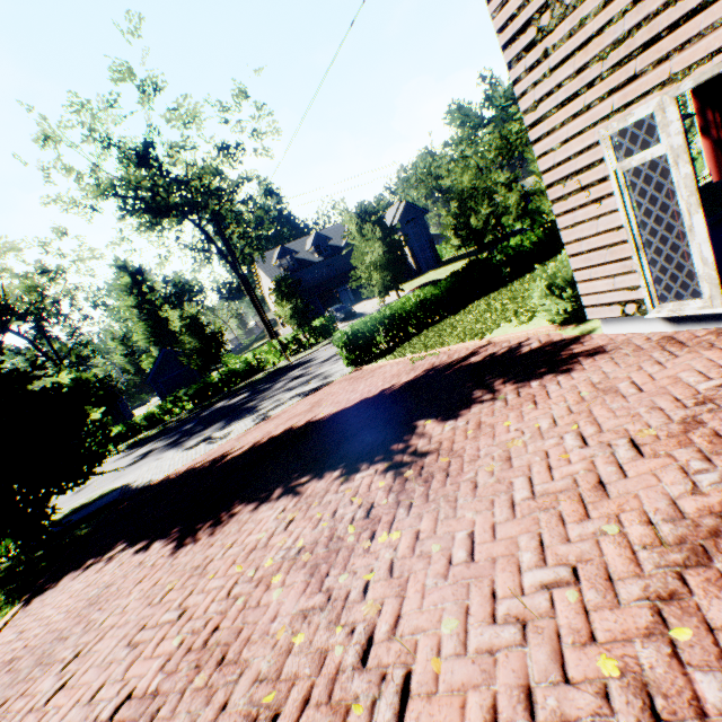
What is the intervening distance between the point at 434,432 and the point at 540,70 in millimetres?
4586

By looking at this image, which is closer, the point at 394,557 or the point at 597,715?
the point at 597,715

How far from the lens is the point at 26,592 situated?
7184 millimetres

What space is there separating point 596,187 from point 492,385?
9.30 feet

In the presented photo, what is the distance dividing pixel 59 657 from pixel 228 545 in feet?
6.59

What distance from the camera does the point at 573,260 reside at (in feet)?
16.5

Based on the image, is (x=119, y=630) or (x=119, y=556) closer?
(x=119, y=630)

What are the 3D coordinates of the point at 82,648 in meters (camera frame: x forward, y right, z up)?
(3.95, -3.04, -3.14)

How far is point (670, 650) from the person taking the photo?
1658 mm

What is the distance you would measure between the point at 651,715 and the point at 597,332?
507 cm

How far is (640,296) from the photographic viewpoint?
4520 mm

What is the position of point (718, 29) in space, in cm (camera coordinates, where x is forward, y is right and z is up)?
(303, 300, 278)

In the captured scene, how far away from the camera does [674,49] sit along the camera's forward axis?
10.8 feet

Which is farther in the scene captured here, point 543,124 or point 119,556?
point 119,556

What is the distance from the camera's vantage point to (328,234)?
5153cm

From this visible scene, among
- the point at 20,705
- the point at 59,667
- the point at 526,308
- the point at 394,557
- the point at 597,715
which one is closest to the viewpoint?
the point at 597,715

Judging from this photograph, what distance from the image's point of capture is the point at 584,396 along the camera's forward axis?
4004 mm

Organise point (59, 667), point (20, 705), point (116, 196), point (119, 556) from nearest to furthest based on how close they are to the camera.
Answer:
point (20, 705)
point (59, 667)
point (119, 556)
point (116, 196)

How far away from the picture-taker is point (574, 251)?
16.2 feet

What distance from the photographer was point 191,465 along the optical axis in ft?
41.4

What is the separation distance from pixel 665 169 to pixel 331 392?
1052 centimetres

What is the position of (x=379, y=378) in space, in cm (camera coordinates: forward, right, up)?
(1050, 54, -51)

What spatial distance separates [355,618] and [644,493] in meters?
2.22
